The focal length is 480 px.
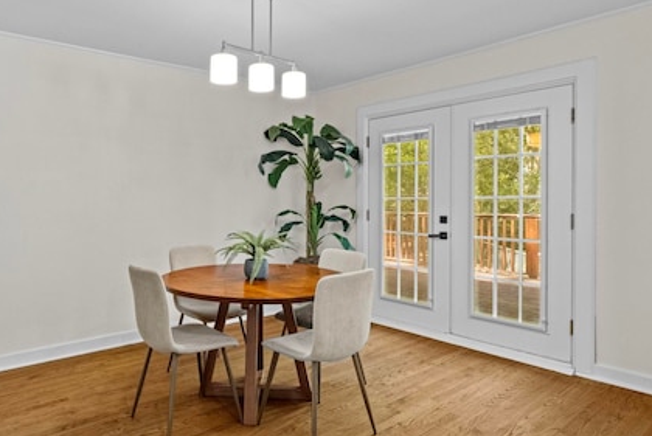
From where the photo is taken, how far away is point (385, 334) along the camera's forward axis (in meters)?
4.46

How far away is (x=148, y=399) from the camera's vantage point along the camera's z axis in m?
2.86

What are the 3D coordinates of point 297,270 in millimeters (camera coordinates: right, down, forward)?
(-207, 355, 3266)

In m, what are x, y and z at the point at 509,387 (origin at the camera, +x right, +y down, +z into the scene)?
(1.17, 1.10, 3.34)

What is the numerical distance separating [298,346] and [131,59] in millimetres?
2840

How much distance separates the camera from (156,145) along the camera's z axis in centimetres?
404

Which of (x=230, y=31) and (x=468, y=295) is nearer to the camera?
(x=230, y=31)

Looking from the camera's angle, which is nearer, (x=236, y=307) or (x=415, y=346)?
(x=236, y=307)

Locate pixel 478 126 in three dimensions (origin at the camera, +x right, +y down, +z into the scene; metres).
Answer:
(1.22, -0.75, 4.07)

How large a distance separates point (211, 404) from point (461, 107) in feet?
9.88

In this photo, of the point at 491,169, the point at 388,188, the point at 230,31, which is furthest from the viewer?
the point at 388,188

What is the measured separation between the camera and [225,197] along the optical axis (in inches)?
180

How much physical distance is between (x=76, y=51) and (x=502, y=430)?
3.85 meters

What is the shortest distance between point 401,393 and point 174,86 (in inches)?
122

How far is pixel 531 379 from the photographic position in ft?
11.5

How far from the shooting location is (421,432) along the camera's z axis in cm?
265

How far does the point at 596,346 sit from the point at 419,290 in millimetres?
1441

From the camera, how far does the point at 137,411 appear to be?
8.83 feet

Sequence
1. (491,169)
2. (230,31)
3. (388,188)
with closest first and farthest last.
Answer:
(230,31) < (491,169) < (388,188)

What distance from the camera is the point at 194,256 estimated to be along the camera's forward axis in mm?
3622

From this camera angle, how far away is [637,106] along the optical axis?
10.8 feet

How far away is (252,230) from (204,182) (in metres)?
0.75

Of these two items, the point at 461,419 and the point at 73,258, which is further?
the point at 73,258
